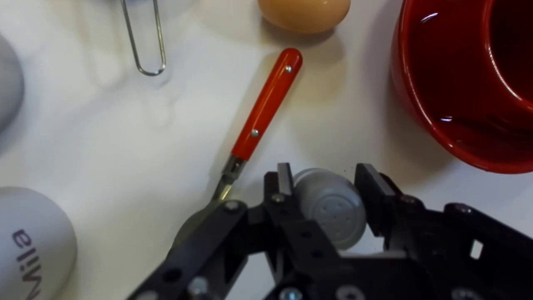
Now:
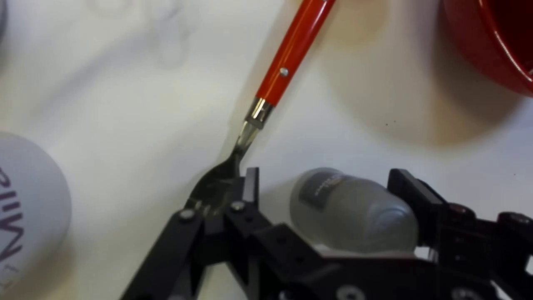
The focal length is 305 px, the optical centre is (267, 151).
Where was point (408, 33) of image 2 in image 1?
[362, 94]
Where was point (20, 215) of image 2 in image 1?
[39, 266]
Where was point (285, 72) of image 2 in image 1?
[255, 133]
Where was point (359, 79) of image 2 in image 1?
[319, 134]
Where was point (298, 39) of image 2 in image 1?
[266, 105]
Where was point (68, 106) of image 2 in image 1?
[74, 164]
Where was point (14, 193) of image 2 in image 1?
[34, 249]
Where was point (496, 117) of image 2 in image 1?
[439, 163]
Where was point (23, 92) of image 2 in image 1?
[37, 154]
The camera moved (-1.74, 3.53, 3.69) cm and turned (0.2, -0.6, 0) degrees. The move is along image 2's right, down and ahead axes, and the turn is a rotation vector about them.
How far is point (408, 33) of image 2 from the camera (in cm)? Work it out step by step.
Match in image 1: (362, 94)
Lens distortion: small
Corrected for the turn = (362, 94) rotated by (-0.2, 0.6, 0) degrees = (365, 95)
Parallax in y = 95 − 33 = 62 px
Pixels from centre = 95 − 151 = -56 px
Depth = (focal length × move down − pixels from centre × move ahead) ÷ parallax = (305 × 3.53 − (-56) × 3.69) ÷ 62 = (1076.65 − (-206.64)) ÷ 62 = 1283.29 ÷ 62 = 20.7 cm
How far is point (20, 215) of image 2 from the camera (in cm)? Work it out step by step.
Match in image 1: (39, 266)
Lens distortion: small
Corrected for the turn = (39, 266) rotated by (-0.2, 0.6, 0) degrees = (44, 266)
Parallax in y = 266 − 215 = 51 px
Pixels from centre = 266 − 151 = 115 px
Depth = (focal length × move down − pixels from centre × move ahead) ÷ parallax = (305 × 3.53 − 115 × 3.69) ÷ 51 = (1076.65 − 424.35) ÷ 51 = 652.3 ÷ 51 = 12.8 cm
